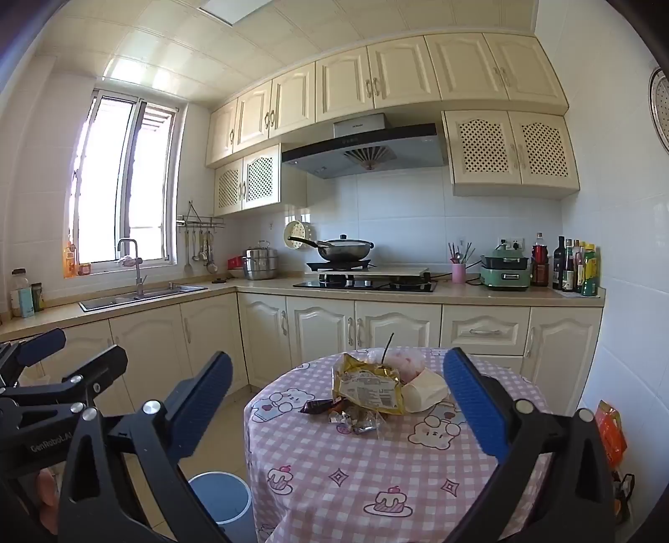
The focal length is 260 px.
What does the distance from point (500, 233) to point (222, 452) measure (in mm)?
2033

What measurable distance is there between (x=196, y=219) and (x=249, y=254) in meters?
0.571

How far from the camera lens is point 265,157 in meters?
1.698

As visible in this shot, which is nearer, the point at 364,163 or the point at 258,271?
the point at 364,163

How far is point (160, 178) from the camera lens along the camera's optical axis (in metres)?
1.628

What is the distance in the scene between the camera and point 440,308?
1.045m

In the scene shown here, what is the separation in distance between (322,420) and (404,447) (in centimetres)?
15.1

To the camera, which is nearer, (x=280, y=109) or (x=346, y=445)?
(x=346, y=445)

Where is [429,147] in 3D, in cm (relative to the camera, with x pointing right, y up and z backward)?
(48.4, 70.0, -117.2)

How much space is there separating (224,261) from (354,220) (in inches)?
47.12

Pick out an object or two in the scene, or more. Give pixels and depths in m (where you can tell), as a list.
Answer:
- white crumpled tissue (425, 390): 0.402 m
- gold snack bag (368, 386): 0.405 m
- orange bag (611, 435)
- dark wrapper (318, 406): 0.424 m
- pink checked cloth (376, 468): 0.276 m

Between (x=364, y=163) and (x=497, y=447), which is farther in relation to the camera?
(x=364, y=163)

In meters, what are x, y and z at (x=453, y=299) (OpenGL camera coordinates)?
(0.493, -0.084, -1.014)

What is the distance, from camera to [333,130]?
1.458m

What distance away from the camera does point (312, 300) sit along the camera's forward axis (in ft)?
4.360

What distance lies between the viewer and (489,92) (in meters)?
0.895

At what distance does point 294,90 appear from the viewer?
139.3 centimetres

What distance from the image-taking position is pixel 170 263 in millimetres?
1705
